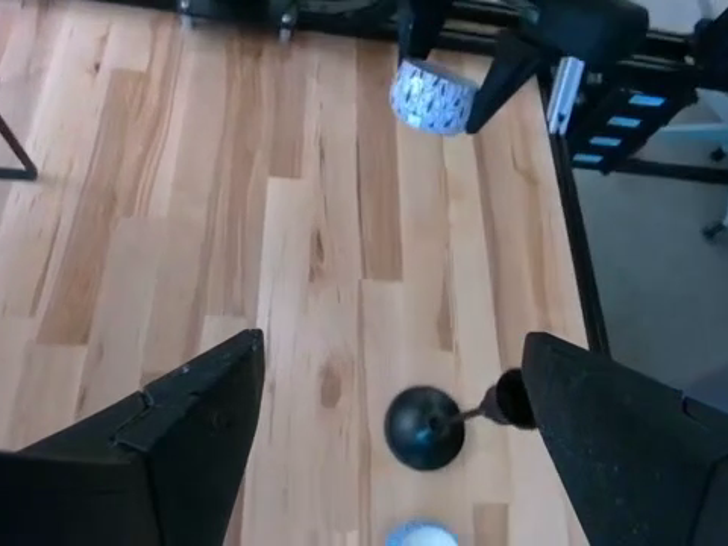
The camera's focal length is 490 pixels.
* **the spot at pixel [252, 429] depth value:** 97 mm.
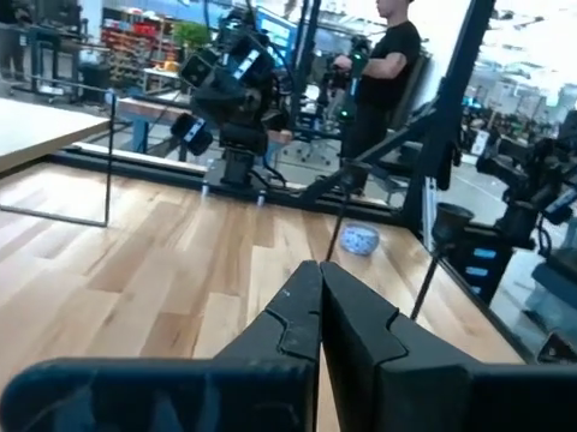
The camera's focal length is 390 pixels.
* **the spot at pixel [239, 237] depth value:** 602 mm.
